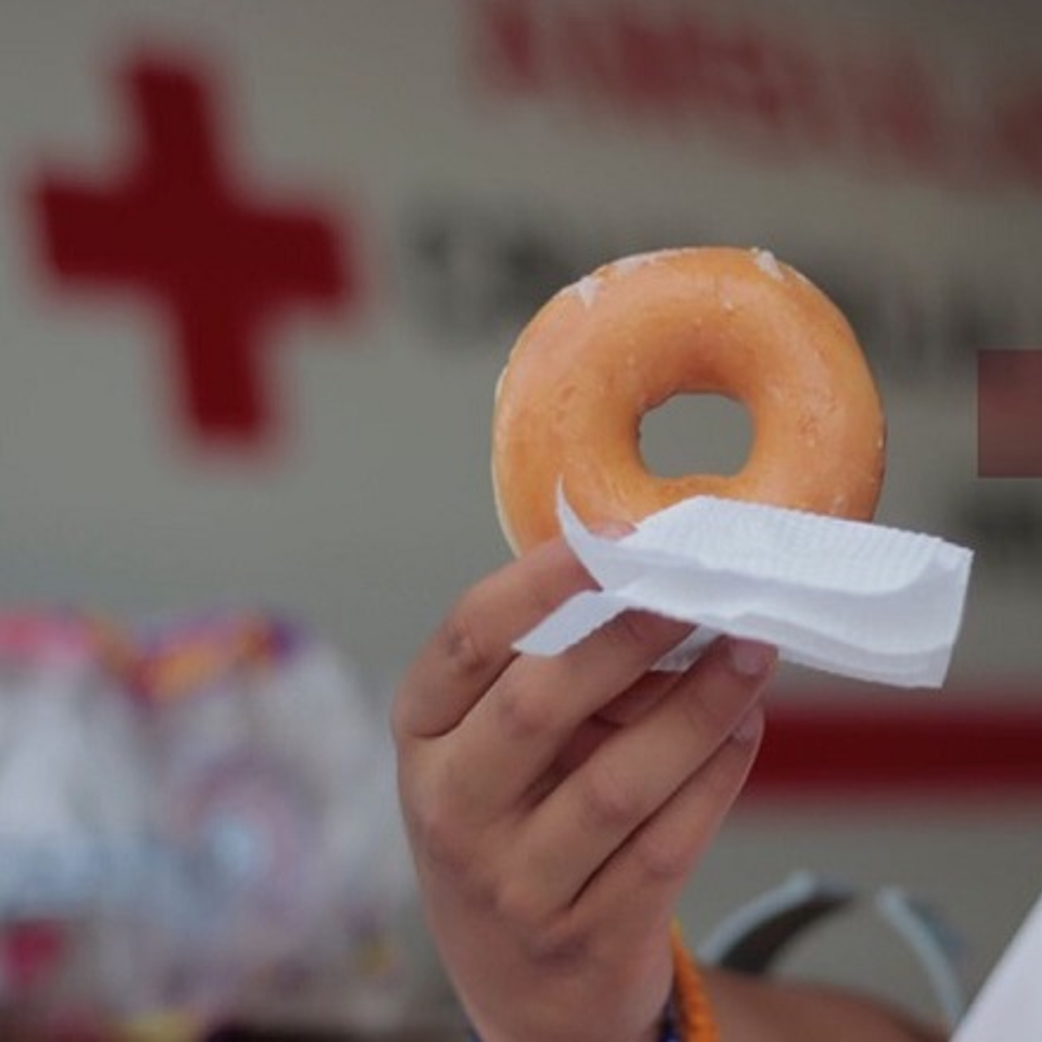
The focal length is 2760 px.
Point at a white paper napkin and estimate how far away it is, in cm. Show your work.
Location: (777, 588)
Edge pixels: (588, 569), (962, 607)
Size in the image = sqrt((962 - 588)^2 + (607 - 569)^2) = 376 px
Actual size ≈ 8.0 cm
Depth = focal length * actual size / size in the image = 2760 * 8.0 / 376 = 58.7 cm
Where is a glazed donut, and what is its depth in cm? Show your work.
Location: (664, 361)
Edge pixels: (493, 413), (867, 375)
Size in the image = sqrt((867 - 493)^2 + (413 - 375)^2) = 376 px
Actual size ≈ 8.9 cm
Depth = focal length * actual size / size in the image = 2760 * 8.9 / 376 = 65.3 cm
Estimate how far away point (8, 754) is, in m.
0.98
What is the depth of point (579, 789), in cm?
63.2
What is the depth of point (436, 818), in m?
0.65
